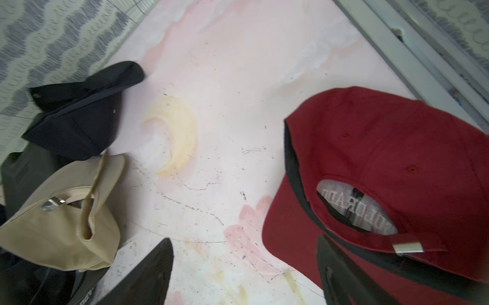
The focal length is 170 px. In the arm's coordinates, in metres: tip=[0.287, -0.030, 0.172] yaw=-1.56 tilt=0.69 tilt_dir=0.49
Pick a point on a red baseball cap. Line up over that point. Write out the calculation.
Red baseball cap: at (386, 181)
Spot straight below the gripper: (275, 212)
Error right in the image ≈ 0.114 m
Error up in the image ≈ 0.032 m
Image right, in the arm's axes = (cos(yaw), sin(yaw)) = (cos(-1.56), sin(-1.56)) = (0.011, -1.000)
Image up, in the arm's axes = (-sin(yaw), cos(yaw)) = (1.000, 0.011)
Move = error right · image right + error up · image up = 0.114 · (0.011, -1.000) + 0.032 · (1.000, 0.011) = (0.033, -0.114) m
Target = tip + move = (0.287, -0.030) + (0.033, -0.114) = (0.320, -0.144) m
Distance to move = √(0.033² + (-0.114)²) = 0.119 m
Lined up before the move (within 0.02 m)? 0.119 ≥ 0.02, so no
